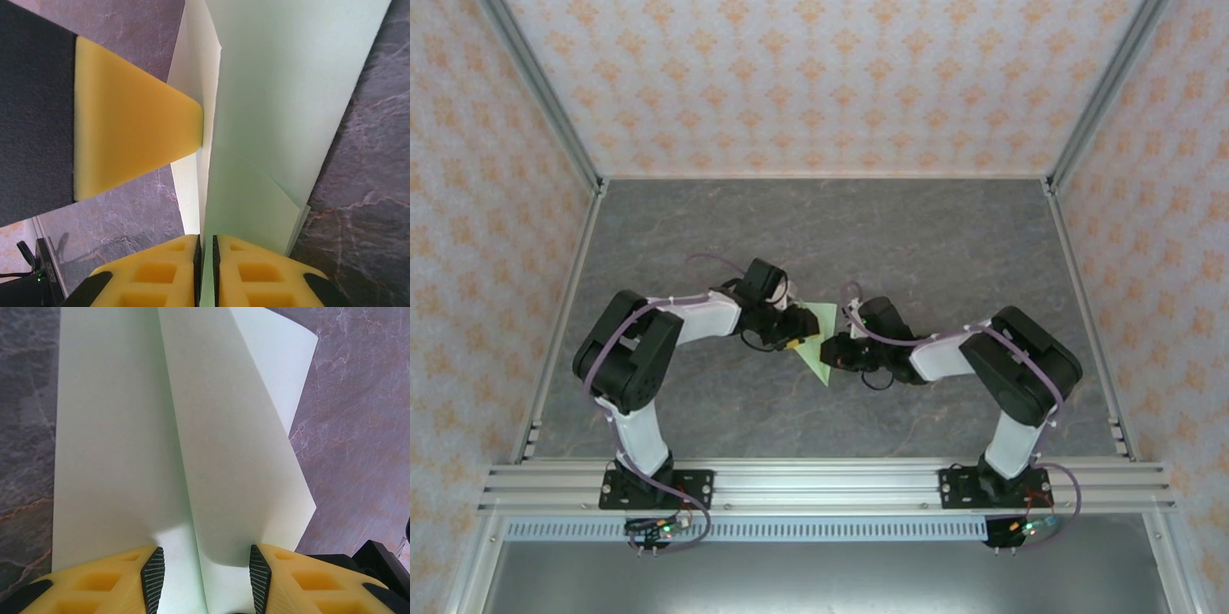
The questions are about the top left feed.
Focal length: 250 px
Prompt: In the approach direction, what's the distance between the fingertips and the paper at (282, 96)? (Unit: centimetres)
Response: Around 1.0 centimetres.

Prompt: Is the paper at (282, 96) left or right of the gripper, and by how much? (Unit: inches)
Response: 0.9 inches right.

